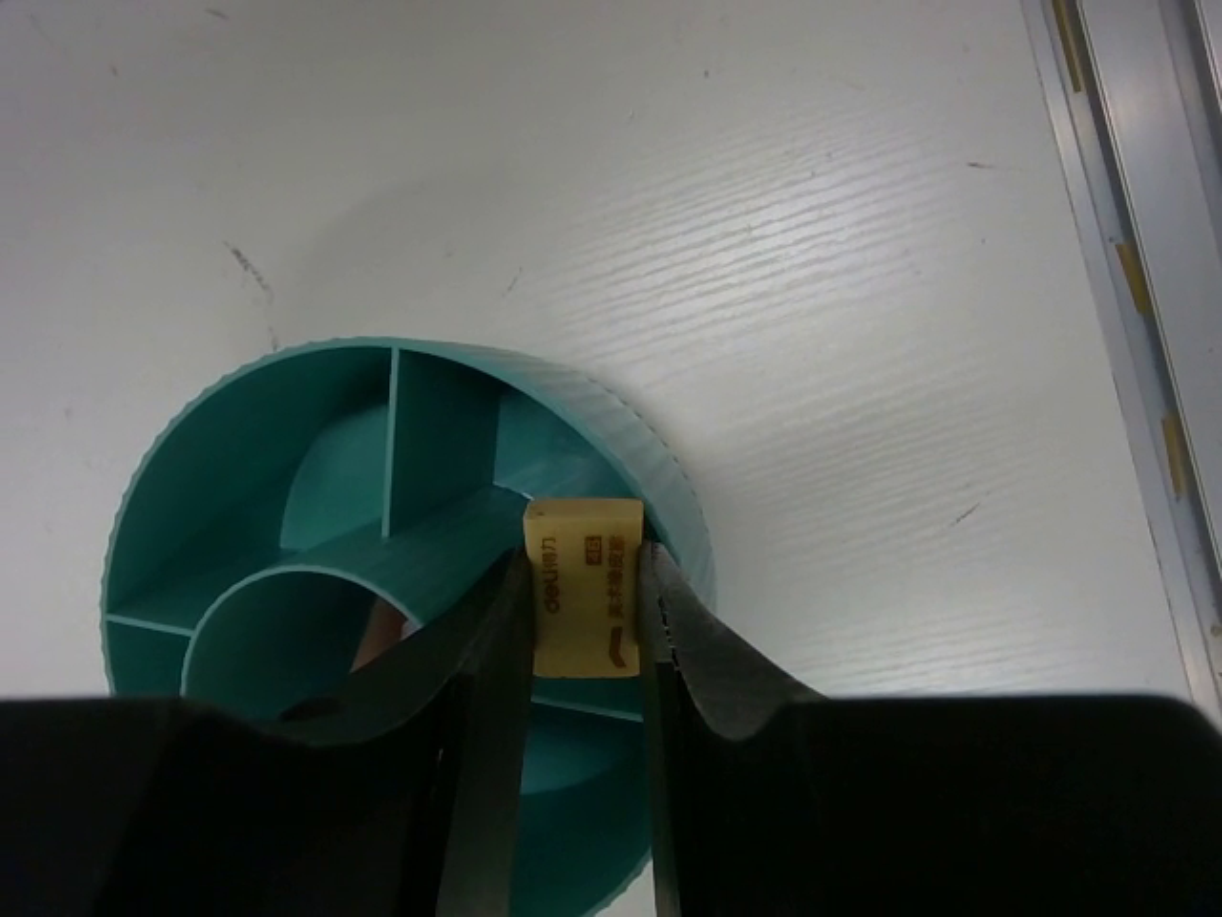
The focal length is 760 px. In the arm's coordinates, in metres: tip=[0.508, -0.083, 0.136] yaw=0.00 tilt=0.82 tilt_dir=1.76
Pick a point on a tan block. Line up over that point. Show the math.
Tan block: at (585, 606)
Spot straight below the gripper: (588, 561)
Offset right in the picture ≈ 0.001 m
Offset up in the picture ≈ -0.007 m
Picture right, in the arm's axes = (cos(yaw), sin(yaw)) = (cos(0.00), sin(0.00)) = (1.000, 0.000)
Picture up, in the arm's axes = (-sin(yaw), cos(yaw)) = (0.000, 1.000)
Move = offset right · picture right + offset up · picture up = 0.001 · (1.000, 0.000) + (-0.007) · (0.000, 1.000) = (0.001, -0.007) m
Target = tip + move = (0.508, -0.083) + (0.001, -0.007) = (0.509, -0.090) m
Length of the move = √(0.001² + (-0.007)²) = 0.007 m
Already lined up (within 0.02 m)? 0.007 < 0.02, so yes
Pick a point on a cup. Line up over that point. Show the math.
Cup: at (231, 411)
Spot straight below the gripper: (588, 561)
Offset right in the picture ≈ -0.094 m
Offset up in the picture ≈ 0.031 m
Picture right, in the arm's axes = (cos(yaw), sin(yaw)) = (cos(0.00), sin(0.00)) = (1.000, 0.000)
Picture up, in the arm's axes = (-sin(yaw), cos(yaw)) = (0.000, 1.000)
Move = offset right · picture right + offset up · picture up = -0.094 · (1.000, 0.000) + 0.031 · (0.000, 1.000) = (-0.094, 0.031) m
Target = tip + move = (0.508, -0.083) + (-0.094, 0.031) = (0.414, -0.052) m
Length of the move = √((-0.094)² + 0.031²) = 0.099 m
Already lined up (within 0.02 m)? 0.099 ≥ 0.02, so no
